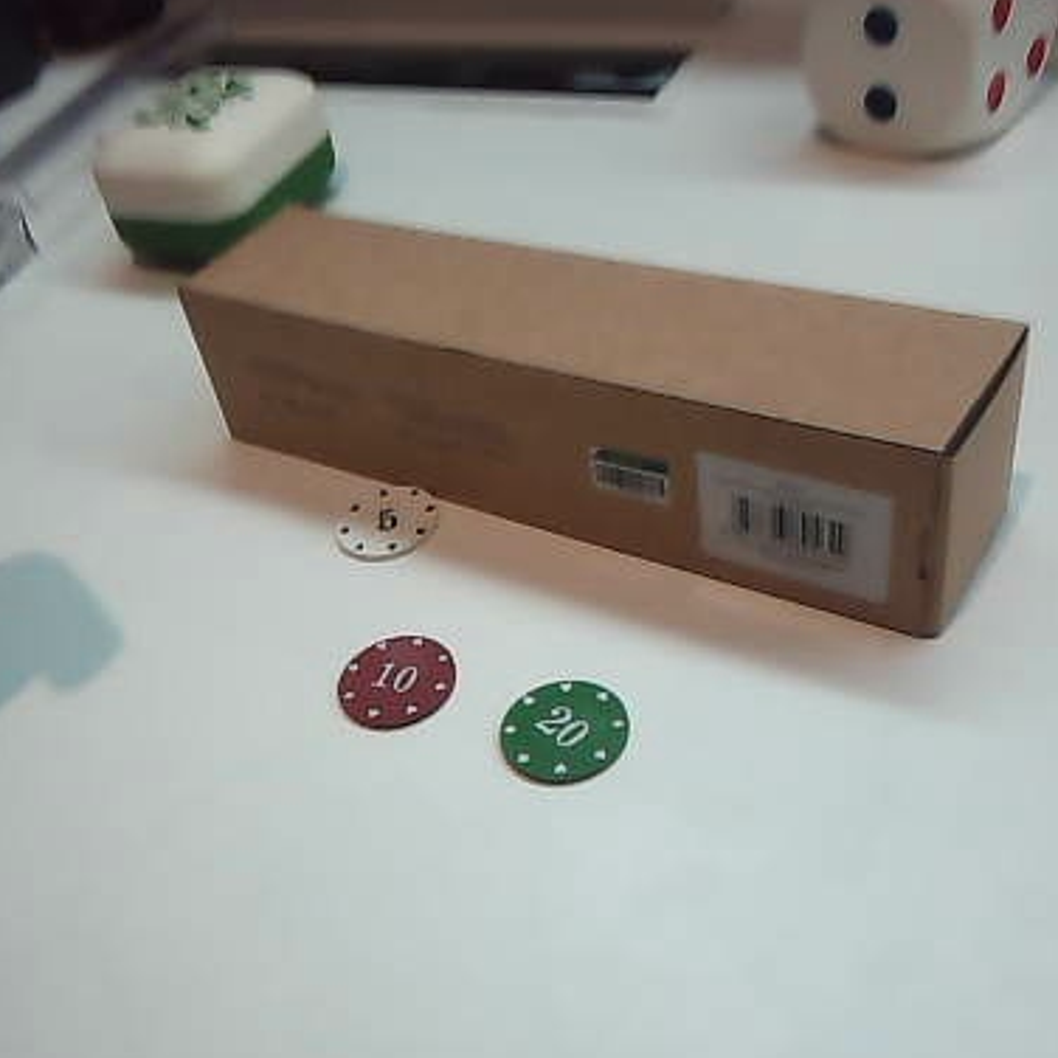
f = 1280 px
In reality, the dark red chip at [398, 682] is 0.04m wide.
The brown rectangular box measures 0.09m across.
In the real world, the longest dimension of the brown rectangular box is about 0.29m.
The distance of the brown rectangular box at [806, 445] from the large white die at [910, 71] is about 0.27m.
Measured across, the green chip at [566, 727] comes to 0.04m.
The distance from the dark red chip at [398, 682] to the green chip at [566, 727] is 0.06m.
